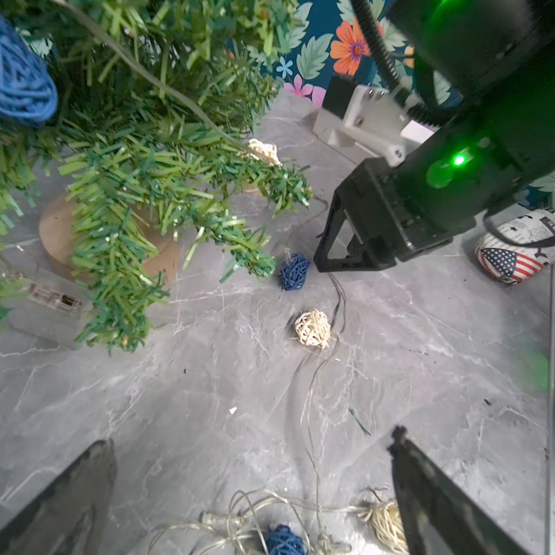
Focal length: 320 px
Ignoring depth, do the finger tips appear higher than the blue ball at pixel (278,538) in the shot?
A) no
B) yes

B

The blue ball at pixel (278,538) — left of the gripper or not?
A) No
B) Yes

A

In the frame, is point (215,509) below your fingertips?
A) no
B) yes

B

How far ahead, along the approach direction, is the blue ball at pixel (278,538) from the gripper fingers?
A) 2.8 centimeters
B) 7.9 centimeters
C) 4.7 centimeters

C

